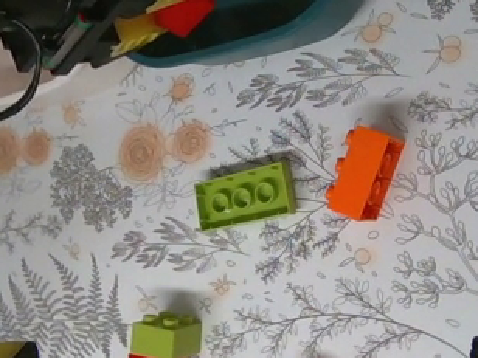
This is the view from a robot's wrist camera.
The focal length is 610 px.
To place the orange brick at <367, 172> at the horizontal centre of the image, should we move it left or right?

Left

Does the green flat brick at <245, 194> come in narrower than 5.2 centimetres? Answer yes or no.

Yes

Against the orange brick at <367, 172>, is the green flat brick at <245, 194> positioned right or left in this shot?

Left

